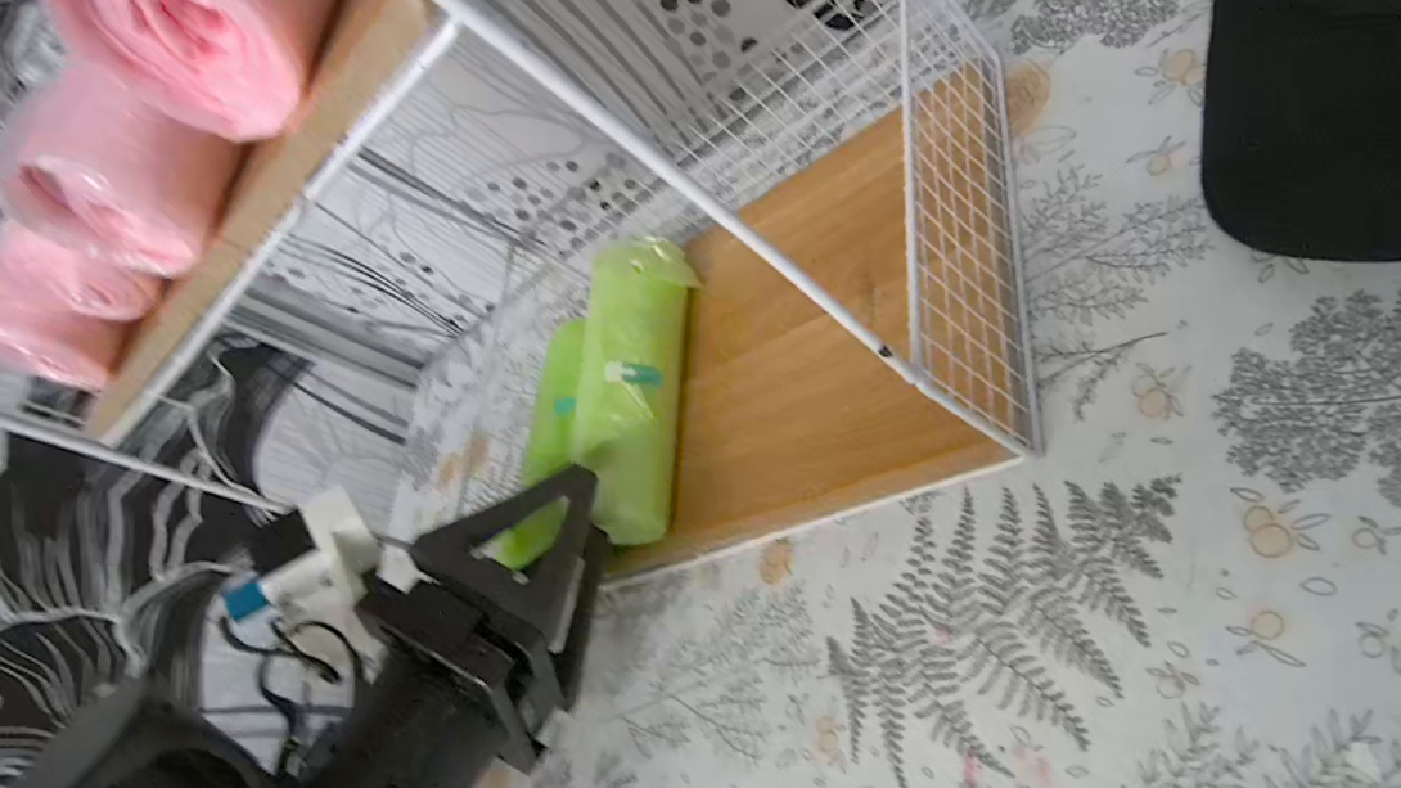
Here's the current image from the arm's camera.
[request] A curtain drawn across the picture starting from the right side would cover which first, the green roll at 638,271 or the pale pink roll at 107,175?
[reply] the green roll
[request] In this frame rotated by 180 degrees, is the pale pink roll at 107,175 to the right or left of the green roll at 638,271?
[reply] right
